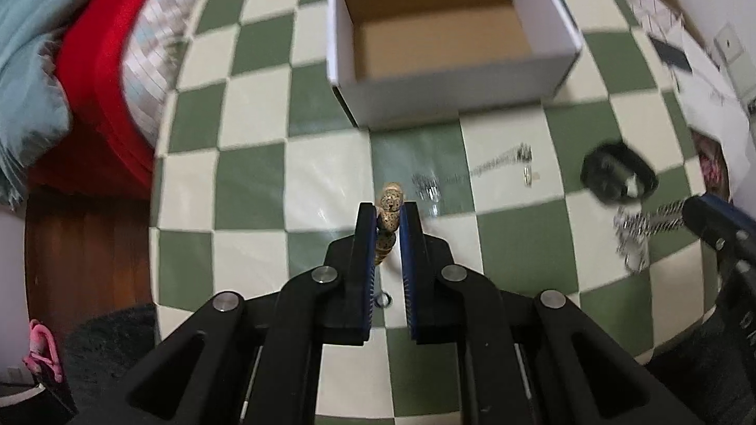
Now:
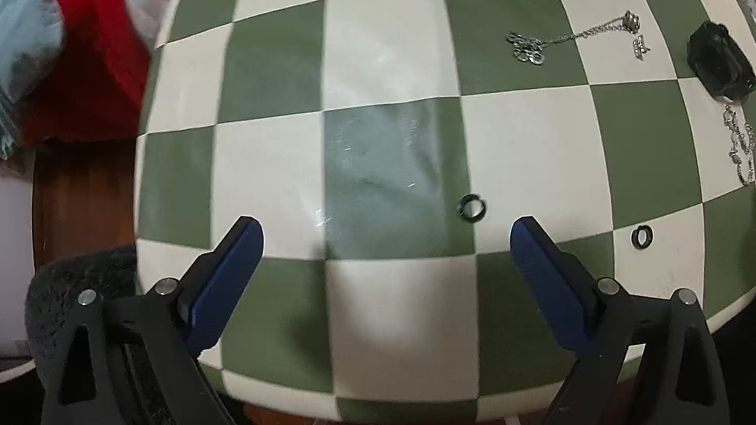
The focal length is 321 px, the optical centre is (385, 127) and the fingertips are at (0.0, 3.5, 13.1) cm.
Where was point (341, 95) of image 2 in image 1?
[298, 219]
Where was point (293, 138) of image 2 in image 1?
[267, 249]
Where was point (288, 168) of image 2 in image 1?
[265, 271]
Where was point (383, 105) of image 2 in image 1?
[325, 229]
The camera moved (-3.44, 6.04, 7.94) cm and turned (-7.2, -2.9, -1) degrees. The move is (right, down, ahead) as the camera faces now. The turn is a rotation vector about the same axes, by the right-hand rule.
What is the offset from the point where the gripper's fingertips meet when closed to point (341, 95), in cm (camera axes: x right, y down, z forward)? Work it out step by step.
Match in image 1: (298, 219)
Lens distortion: too large to triangulate
Depth by eye ≈ 17.6 cm
Right of the camera = (x − centre x) × depth ÷ focal length = (341 − 385) × 17.6 ÷ 321 = -2.4 cm
Down from the camera = (y − centre y) × depth ÷ focal length = (95 − 127) × 17.6 ÷ 321 = -1.8 cm
Offset = (right, down, depth) − fingertips = (-2.4, -1.8, 17.6) − (0.0, 3.5, 13.1) = (-2.4, -5.3, 4.5) cm
Between the fingers? no
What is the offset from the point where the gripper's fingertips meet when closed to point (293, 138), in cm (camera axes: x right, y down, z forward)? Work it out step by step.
Match in image 1: (267, 249)
Lens distortion: too large to triangulate
Depth by eye ≈ 17.4 cm
Right of the camera = (x − centre x) × depth ÷ focal length = (293 − 385) × 17.4 ÷ 321 = -5.0 cm
Down from the camera = (y − centre y) × depth ÷ focal length = (138 − 127) × 17.4 ÷ 321 = 0.6 cm
Offset = (right, down, depth) − fingertips = (-5.0, 0.6, 17.4) − (0.0, 3.5, 13.1) = (-5.0, -2.9, 4.3) cm
Between the fingers? no
